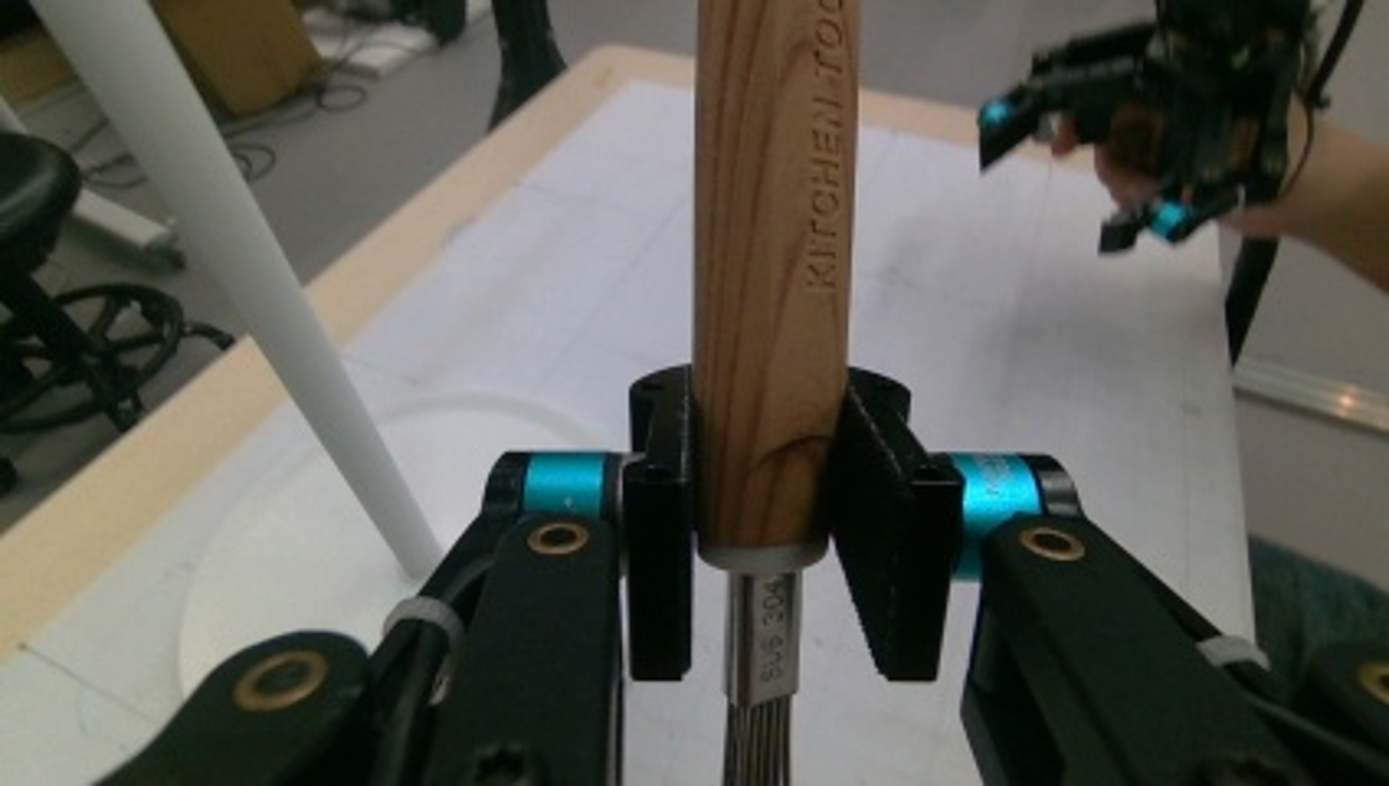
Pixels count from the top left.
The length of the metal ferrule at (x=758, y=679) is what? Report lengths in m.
About 0.016 meters.
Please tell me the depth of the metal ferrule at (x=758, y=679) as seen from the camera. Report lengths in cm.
Somewhere near 9.5 centimeters.
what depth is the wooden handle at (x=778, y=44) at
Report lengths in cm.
Somewhere near 8.5 centimeters.
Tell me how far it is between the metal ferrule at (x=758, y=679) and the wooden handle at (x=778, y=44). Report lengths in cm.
Around 8.1 centimeters.
